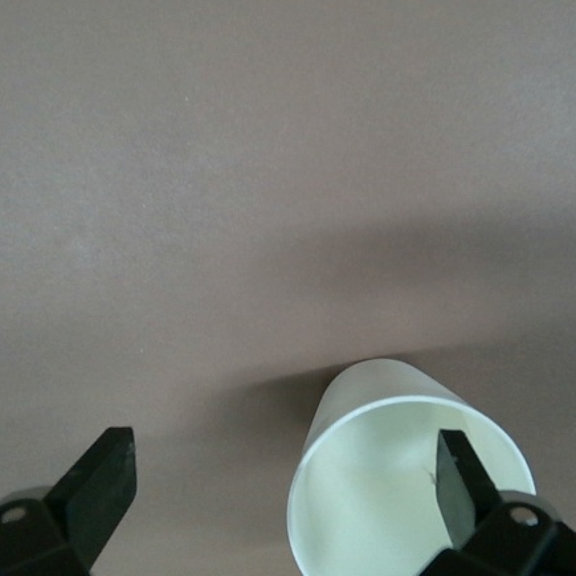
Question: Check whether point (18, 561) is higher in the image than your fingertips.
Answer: No.

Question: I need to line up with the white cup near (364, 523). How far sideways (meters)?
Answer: Right by 0.029 meters.

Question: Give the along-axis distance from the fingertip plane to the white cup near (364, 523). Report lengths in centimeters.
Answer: 3.5 centimeters.

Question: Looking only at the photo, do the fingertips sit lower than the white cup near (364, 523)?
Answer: No.

